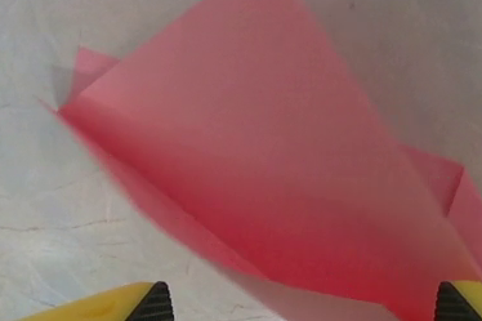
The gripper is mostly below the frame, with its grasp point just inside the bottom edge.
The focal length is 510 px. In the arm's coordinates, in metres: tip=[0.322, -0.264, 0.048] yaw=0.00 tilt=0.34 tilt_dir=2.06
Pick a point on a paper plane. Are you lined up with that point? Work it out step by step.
Paper plane: at (280, 179)
Going straight down, the gripper lands at: (322, 243)
Error right in the image ~ -0.010 m
Error up in the image ~ 0.016 m
Image right, in the arm's axes = (cos(yaw), sin(yaw)) = (cos(0.00), sin(0.00)) = (1.000, 0.000)
Image up, in the arm's axes = (-sin(yaw), cos(yaw)) = (0.000, 1.000)
Move = error right * image right + error up * image up = -0.010 * (1.000, 0.000) + 0.016 * (0.000, 1.000) = (-0.010, 0.016) m
Goal = tip + move = (0.322, -0.264) + (-0.010, 0.016) = (0.312, -0.248) m
Distance to move = sqrt((-0.010)**2 + 0.016**2) = 0.019 m
Lined up (within 0.02 m)? 0.019 < 0.02, so yes
